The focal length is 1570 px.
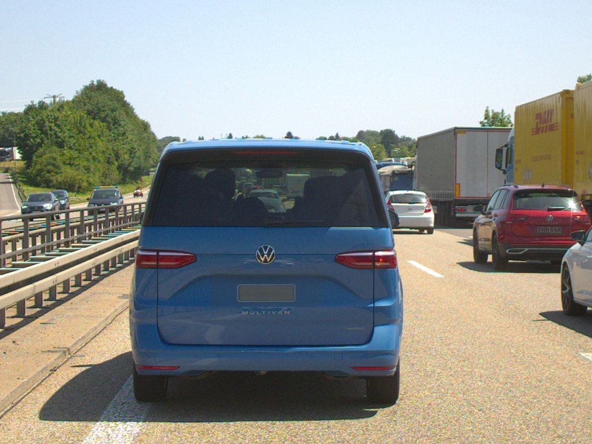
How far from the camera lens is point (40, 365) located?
42.4ft

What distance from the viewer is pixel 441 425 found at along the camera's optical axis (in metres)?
10.2

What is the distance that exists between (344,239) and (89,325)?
6805mm

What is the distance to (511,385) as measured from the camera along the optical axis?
1234 centimetres

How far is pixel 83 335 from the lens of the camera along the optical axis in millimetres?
15417

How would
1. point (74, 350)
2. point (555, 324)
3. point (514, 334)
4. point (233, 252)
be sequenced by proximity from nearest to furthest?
point (233, 252), point (74, 350), point (514, 334), point (555, 324)

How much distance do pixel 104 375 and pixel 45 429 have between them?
9.50 feet

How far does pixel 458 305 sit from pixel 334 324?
10.2m

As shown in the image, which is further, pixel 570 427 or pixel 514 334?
pixel 514 334

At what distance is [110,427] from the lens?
10043 mm

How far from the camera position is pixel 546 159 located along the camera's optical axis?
43114 mm

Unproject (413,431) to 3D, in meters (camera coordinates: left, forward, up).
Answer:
(-0.75, 10.03, -1.33)

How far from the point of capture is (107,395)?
11589 mm

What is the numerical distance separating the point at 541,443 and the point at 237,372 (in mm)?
2027

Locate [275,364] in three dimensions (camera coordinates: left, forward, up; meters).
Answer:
(0.13, 10.22, -0.92)

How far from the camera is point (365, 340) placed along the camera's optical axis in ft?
34.0

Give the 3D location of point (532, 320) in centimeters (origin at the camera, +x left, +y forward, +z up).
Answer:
(-277, 1832, -114)

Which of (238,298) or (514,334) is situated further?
(514,334)

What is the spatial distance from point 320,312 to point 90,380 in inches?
117

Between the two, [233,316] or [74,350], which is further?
[74,350]

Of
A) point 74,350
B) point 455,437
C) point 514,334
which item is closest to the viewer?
point 455,437

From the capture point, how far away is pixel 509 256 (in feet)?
97.5

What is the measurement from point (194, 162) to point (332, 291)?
1245 millimetres
